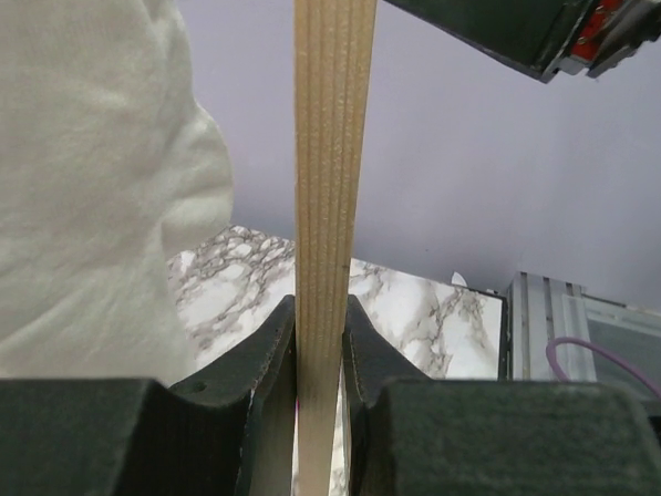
- what is distance between the surface at <641, 186> and the surface at <603, 197>
- Taking depth into account, the surface at <641, 186> and the surface at <603, 197> are 3.7 cm apart.
- how far away is the surface at <510, 150> from the surface at <529, 298>
- Going straight from the surface at <529, 298> to the surface at <510, 150> covers 19.5 cm.
- Need depth of the surface at <510, 150> from the camera.
- The surface at <510, 150> appears at a camera distance of 48.0 cm.
- Estimate how far from the lens the surface at <371, 302> is.
- The depth at the surface at <371, 302> is 52.4 cm.
- what depth is the surface at <529, 298> at
- The surface at <529, 298> has a depth from the camera of 54.9 cm.
- Q: distance between the surface at <331, 141> and the surface at <371, 302>?
- A string stretched from the surface at <331, 141> to the surface at <371, 302> would measure 46.0 cm.
- How far into the scene is the surface at <641, 186>, counting from the camera?
- The surface at <641, 186> sits 45.8 cm from the camera.
